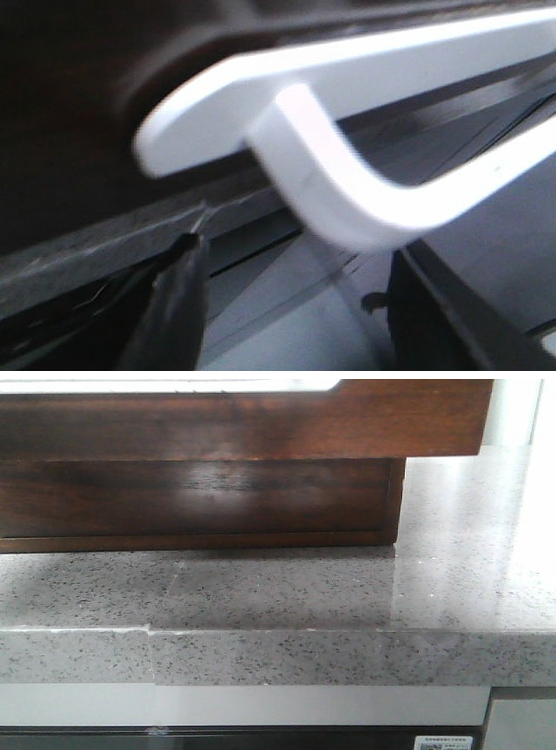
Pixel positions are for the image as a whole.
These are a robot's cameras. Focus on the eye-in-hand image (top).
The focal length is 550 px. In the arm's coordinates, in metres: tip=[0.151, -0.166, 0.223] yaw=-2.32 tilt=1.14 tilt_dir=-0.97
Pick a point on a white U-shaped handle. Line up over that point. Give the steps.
White U-shaped handle: at (393, 208)
Going straight down, the gripper lands at: (302, 273)
Error right in the image: about -0.002 m
Error up in the image: about -0.005 m, ignoring height (the point only appears above the landing spot because of the viewpoint)
Image right, in the arm's axes = (cos(yaw), sin(yaw)) = (cos(-2.32), sin(-2.32)) = (-0.681, -0.732)
Image up, in the arm's axes = (-sin(yaw), cos(yaw)) = (0.732, -0.681)
Move = error right * image right + error up * image up = -0.002 * (-0.681, -0.732) + (-0.005) * (0.732, -0.681) = (-0.002, 0.005) m
Target = tip + move = (0.151, -0.166) + (-0.002, 0.005) = (0.149, -0.161) m
Distance to move = sqrt((-0.002)^2 + 0.005^2) = 0.005 m
Lined up to begin with (within 0.02 m)? 0.005 < 0.02, so yes
